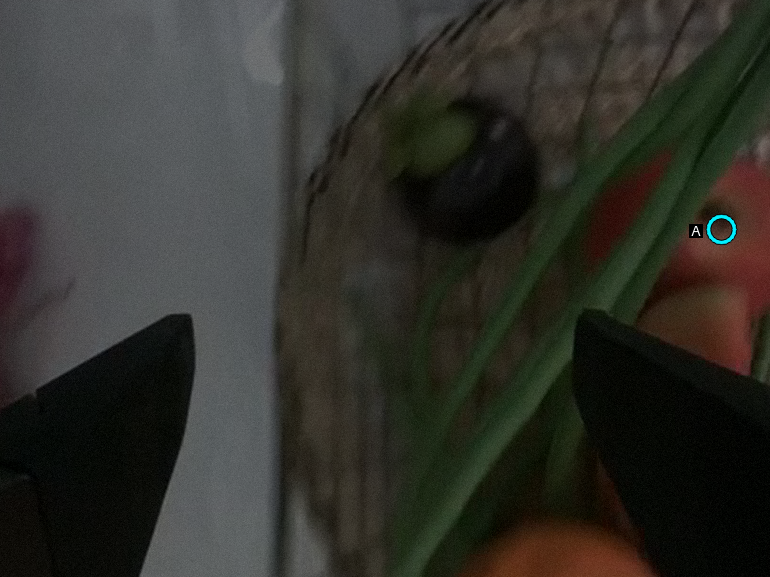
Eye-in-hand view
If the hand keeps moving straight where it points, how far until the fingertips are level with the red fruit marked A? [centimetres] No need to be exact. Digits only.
10
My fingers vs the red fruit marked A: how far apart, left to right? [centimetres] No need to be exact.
right 12
